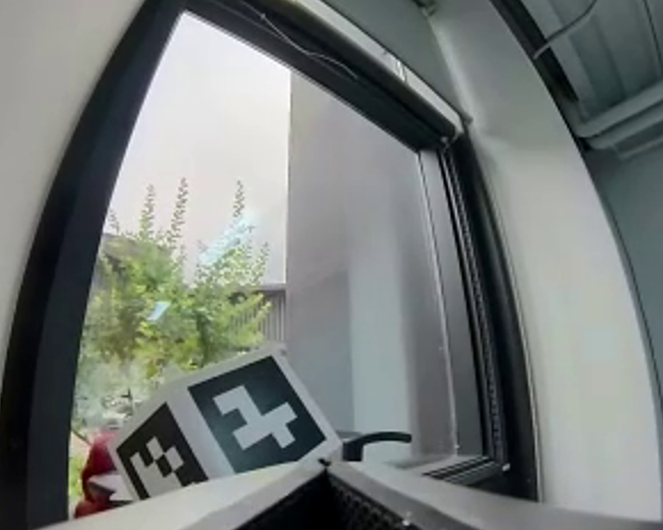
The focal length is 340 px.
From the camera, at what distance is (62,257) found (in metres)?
0.220

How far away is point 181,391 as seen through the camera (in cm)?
12.8

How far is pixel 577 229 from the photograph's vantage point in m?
0.607

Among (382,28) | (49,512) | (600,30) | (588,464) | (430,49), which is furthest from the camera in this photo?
(600,30)

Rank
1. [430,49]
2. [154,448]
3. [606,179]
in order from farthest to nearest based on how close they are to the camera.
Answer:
[606,179]
[430,49]
[154,448]

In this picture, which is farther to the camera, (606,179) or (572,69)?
(606,179)

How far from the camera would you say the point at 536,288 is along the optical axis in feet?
2.135

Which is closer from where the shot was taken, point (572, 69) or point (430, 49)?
point (430, 49)

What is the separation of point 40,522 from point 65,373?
10.6cm

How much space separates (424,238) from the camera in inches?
32.33

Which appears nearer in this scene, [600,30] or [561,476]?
[561,476]

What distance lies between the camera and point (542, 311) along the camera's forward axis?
627mm

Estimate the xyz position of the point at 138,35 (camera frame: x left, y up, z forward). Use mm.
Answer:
(213, 262, 318)

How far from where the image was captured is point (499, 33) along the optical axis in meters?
0.859

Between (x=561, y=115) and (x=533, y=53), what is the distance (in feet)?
3.637

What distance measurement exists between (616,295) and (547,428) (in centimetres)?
27.9

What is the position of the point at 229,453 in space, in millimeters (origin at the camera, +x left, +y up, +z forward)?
(40, -75, 121)

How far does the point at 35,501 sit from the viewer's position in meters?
0.151

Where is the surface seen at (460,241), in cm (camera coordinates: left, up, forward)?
(-28.8, 5.5, 74.2)

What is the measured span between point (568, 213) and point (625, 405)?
0.385 meters

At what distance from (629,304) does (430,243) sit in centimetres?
43.7

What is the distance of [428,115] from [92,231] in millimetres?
761

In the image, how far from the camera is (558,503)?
1.591 ft
